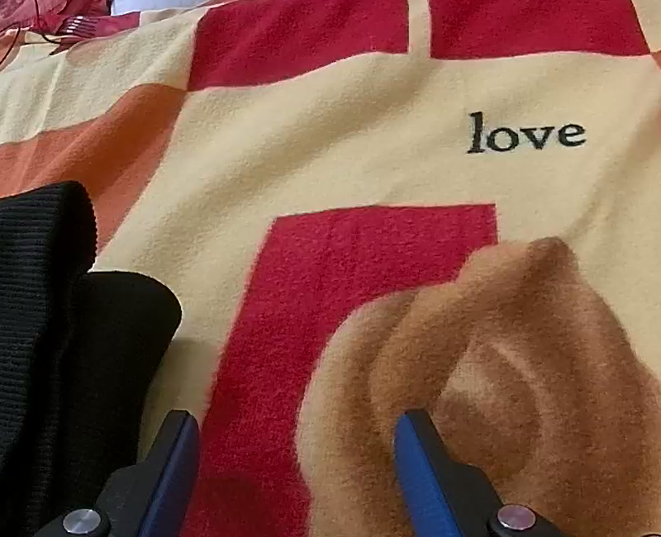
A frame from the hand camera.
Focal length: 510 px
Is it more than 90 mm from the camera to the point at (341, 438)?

yes

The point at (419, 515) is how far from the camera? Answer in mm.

91

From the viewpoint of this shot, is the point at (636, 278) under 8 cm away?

no

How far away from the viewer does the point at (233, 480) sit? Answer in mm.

123

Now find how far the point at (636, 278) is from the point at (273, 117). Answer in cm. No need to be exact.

17

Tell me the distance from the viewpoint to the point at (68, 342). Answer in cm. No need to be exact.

12

